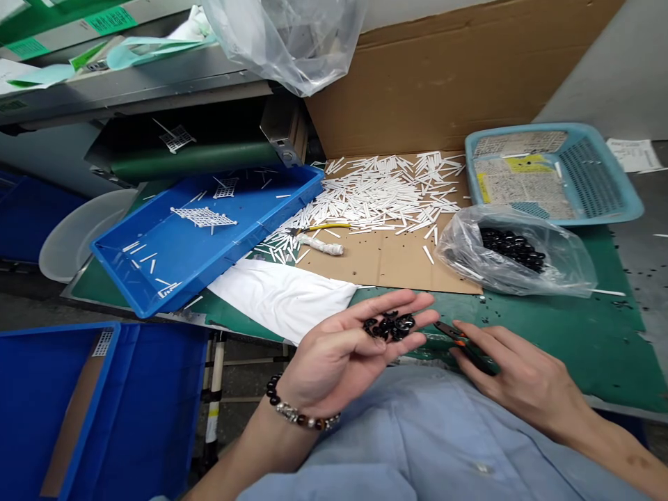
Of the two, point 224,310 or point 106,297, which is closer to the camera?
point 224,310

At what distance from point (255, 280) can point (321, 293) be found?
0.525 feet

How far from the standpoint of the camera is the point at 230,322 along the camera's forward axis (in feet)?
1.502

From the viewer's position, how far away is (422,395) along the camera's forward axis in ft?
0.693

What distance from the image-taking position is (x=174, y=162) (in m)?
0.477

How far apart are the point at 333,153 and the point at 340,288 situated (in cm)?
46.7

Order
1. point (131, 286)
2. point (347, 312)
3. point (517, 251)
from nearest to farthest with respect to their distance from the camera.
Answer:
point (347, 312) → point (517, 251) → point (131, 286)

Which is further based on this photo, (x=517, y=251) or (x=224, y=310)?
(x=224, y=310)

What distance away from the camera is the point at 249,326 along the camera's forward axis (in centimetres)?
44.6

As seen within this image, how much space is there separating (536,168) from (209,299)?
796 mm

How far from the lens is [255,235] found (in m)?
0.539

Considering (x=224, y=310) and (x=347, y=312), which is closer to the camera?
(x=347, y=312)

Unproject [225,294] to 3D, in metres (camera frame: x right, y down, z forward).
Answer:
(-0.245, 0.131, 0.488)

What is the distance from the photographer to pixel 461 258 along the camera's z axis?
38.5cm

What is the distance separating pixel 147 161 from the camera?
49.3cm

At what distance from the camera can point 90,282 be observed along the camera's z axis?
61.4 cm

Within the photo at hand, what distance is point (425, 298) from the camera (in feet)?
0.698

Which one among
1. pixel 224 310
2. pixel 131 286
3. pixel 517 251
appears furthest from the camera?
pixel 131 286

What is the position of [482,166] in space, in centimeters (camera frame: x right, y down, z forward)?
(32.4, -24.3, 49.6)

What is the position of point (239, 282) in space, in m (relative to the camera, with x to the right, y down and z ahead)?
(-0.215, 0.096, 0.494)

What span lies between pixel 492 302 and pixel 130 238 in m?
0.907

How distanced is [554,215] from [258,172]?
27.48 inches

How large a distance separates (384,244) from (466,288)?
179 mm
